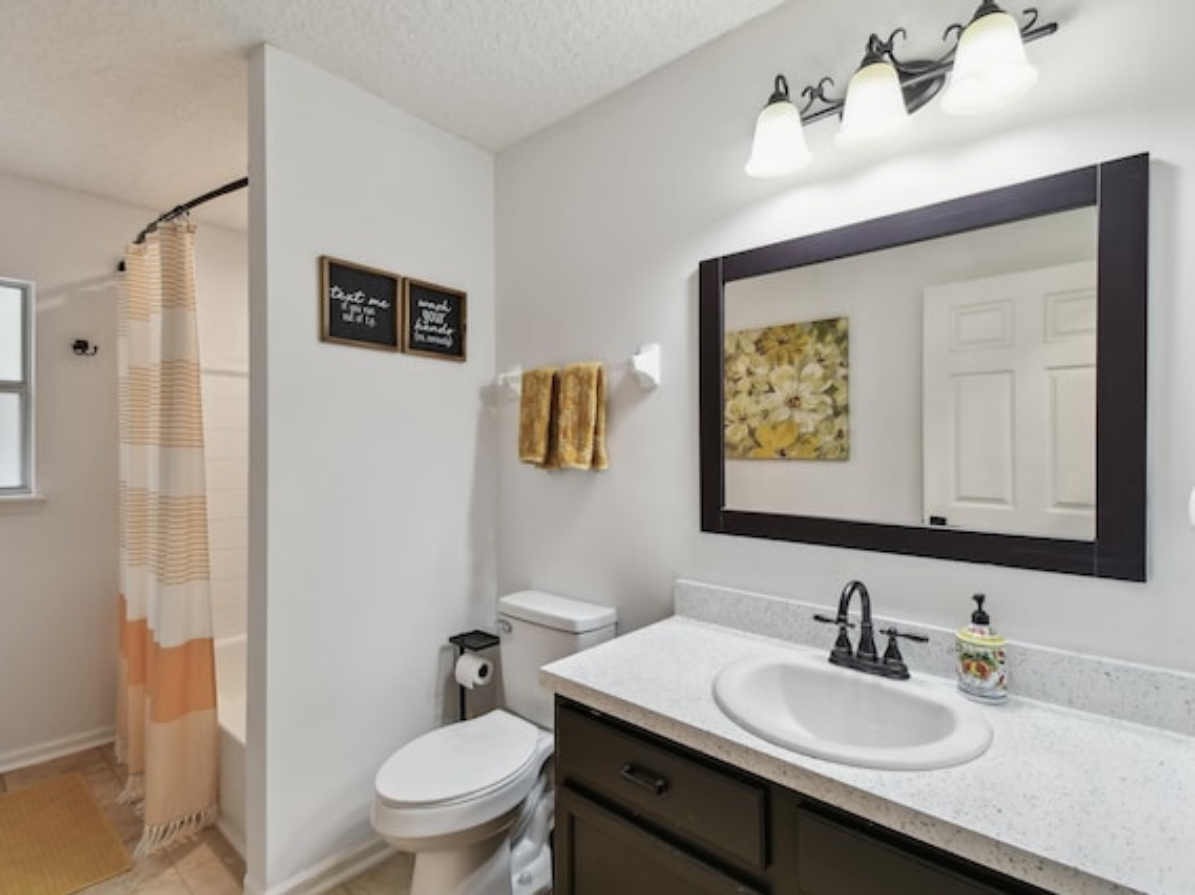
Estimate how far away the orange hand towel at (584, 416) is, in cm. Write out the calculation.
Opposite edges: (581, 362), (581, 470)
Real size ≈ 35.0 cm
Apparent size = 470 - 362 = 108 px
Focal length ≈ 590 px
Depth = focal length × real size / apparent size = 590 × 35.0 / 108 = 191.2 cm
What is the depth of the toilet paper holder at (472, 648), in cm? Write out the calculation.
Opposite edges: (456, 633), (467, 719)
Real size ≈ 31.6 cm
Apparent size = √((467 - 456)² + (719 - 633)²) = 87 px
Depth = focal length × real size / apparent size = 590 × 31.6 / 87 = 214.3 cm
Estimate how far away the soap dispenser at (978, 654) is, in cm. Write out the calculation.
Opposite edges: (976, 593), (984, 702)
Real size ≈ 21.5 cm
Apparent size = √((984 - 976)² + (702 - 593)²) = 109 px
Depth = focal length × real size / apparent size = 590 × 21.5 / 109 = 116.4 cm
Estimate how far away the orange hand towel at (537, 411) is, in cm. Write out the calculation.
Opposite edges: (540, 368), (534, 466)
Real size ≈ 33.7 cm
Apparent size = √((540 - 534)² + (466 - 368)²) = 98 px
Depth = focal length × real size / apparent size = 590 × 33.7 / 98 = 202.9 cm
